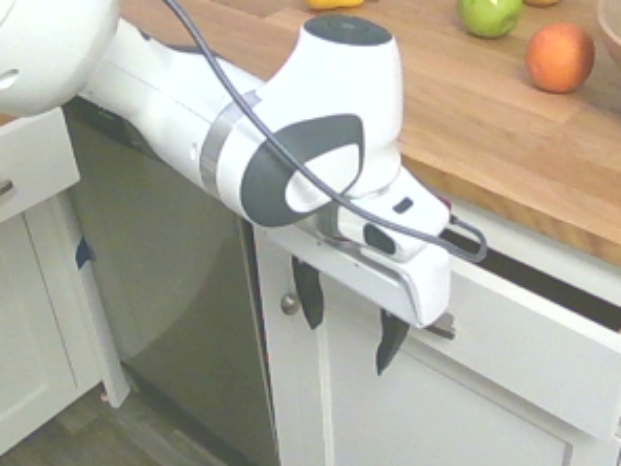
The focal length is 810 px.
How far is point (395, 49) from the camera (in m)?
0.61
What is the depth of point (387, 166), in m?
0.65
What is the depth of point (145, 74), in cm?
58.3
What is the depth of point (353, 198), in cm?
65.0
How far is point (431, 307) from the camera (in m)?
0.67
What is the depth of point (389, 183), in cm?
65.9
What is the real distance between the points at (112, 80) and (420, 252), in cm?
27.6
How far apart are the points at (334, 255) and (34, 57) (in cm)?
40.3
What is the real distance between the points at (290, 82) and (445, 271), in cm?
21.7
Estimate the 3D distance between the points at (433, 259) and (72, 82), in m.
0.35
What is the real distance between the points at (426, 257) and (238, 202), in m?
0.18
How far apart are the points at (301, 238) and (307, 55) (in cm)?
23.2
